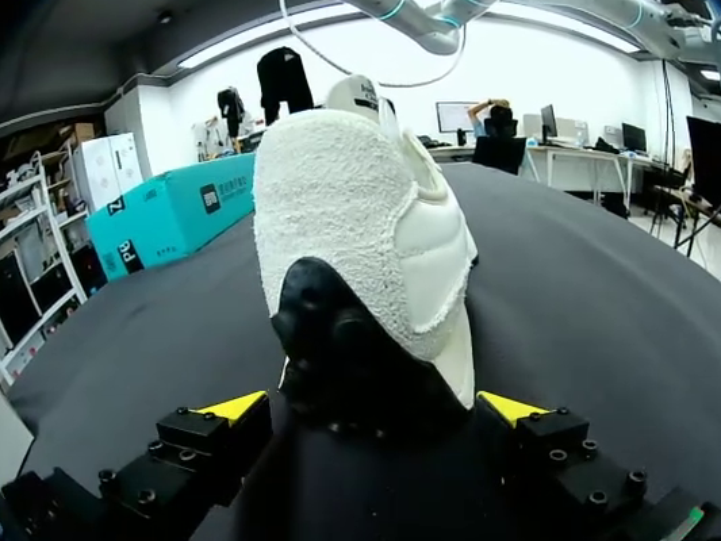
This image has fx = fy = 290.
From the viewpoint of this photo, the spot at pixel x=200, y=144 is ten feet away.
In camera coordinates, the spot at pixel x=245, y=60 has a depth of nine feet.
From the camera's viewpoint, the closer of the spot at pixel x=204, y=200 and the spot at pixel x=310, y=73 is the spot at pixel x=204, y=200.
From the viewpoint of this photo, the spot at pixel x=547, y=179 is nine feet away.
